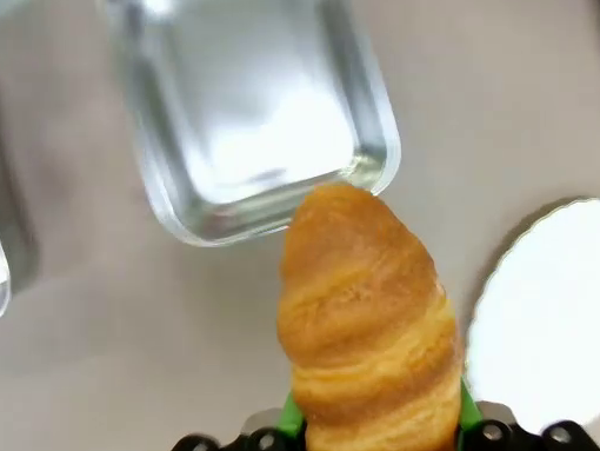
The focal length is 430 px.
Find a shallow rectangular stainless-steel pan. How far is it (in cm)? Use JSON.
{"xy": [255, 95], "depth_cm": 24.4}
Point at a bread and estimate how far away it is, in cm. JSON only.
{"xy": [368, 335], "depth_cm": 10.0}
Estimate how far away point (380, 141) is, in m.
0.224
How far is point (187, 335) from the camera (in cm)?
27.6
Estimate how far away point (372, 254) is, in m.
0.101
